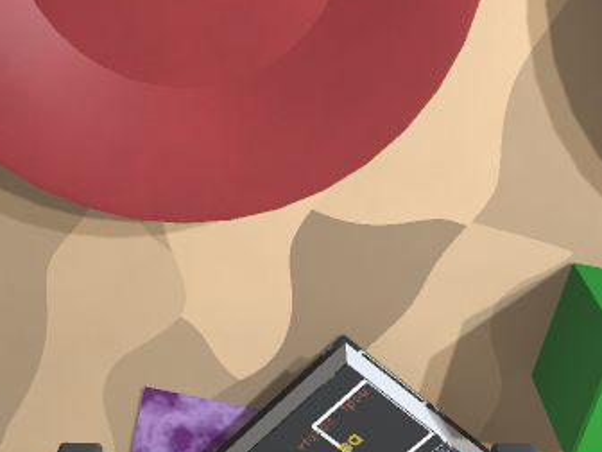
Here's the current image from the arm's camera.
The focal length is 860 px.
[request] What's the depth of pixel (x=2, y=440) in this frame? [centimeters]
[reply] I'd estimate 30.2 cm.
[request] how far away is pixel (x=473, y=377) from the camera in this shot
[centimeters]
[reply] I'd say 29.0 cm.
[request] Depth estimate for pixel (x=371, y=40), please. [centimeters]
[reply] 22.9 cm from the camera.
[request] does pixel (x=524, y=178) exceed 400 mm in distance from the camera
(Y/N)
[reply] N.
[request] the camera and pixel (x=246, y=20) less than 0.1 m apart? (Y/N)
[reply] N.
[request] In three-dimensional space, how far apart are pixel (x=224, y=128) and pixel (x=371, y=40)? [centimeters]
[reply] Straight line: 4.8 cm.
